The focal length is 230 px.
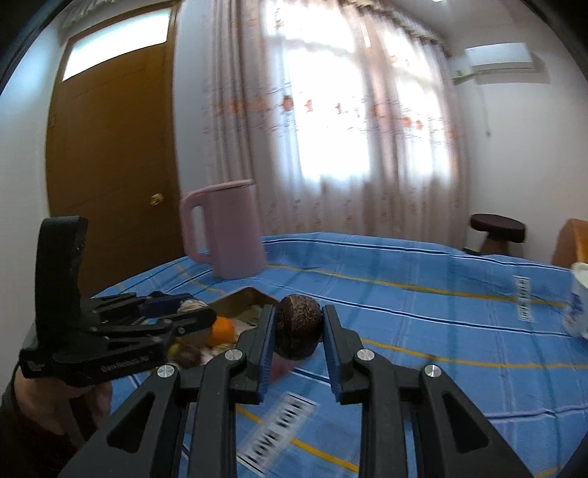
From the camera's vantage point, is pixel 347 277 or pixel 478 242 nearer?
pixel 347 277

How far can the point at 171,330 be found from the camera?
134mm

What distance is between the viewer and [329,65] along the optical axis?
1030 millimetres

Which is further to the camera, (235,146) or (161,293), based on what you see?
(235,146)

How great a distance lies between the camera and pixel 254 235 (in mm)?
511

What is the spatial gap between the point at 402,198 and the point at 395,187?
0.411 feet

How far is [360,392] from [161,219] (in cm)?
119.4

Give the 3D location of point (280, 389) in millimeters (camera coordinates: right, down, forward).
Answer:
(-17, 149, 213)

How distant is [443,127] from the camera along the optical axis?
1522mm

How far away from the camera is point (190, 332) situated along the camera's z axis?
0.151m

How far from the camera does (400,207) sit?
4.849 ft

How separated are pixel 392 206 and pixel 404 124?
0.653 meters

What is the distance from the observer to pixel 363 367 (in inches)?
2.81

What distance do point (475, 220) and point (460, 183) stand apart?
50.1 centimetres

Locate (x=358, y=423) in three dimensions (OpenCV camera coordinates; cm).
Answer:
(5.8, 15.9, 16.1)

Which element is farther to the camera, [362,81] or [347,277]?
[362,81]

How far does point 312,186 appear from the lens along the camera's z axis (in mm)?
1219
